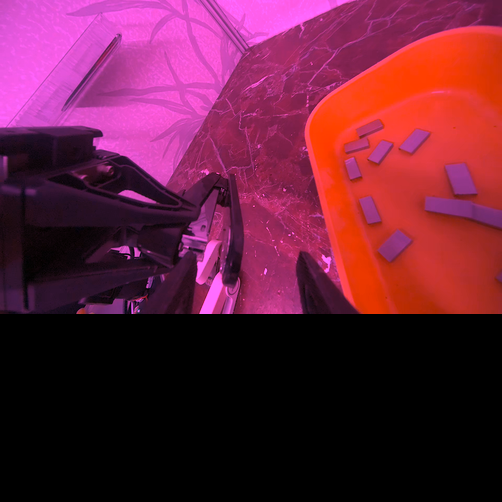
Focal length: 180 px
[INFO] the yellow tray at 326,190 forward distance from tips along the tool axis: 8 cm.
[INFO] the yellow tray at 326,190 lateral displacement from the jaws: 8 cm right.
